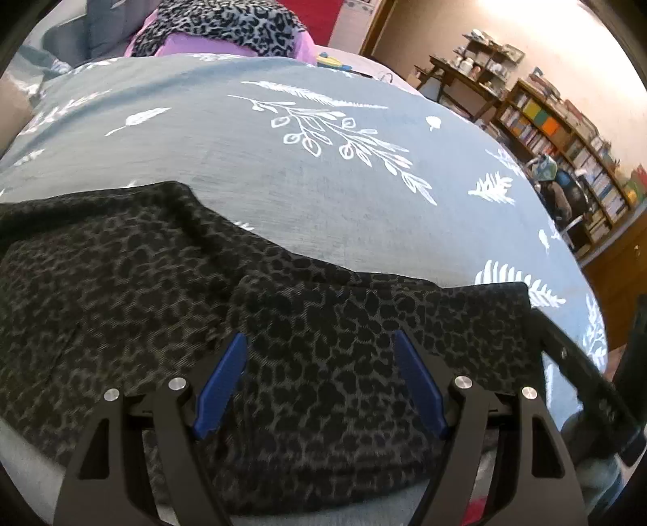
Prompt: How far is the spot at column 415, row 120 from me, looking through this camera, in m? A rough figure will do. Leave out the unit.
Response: 0.45

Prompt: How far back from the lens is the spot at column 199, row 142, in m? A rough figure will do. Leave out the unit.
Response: 0.23

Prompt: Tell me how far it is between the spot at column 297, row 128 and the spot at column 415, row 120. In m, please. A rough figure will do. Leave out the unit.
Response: 0.32

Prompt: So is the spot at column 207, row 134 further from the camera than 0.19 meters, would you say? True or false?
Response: True.

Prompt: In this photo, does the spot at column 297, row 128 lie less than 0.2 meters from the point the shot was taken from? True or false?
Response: False.

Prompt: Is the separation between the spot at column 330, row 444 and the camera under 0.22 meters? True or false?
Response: True.

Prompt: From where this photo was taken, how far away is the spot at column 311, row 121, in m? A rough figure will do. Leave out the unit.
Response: 0.32

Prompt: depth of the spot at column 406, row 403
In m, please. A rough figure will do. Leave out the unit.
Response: 0.13

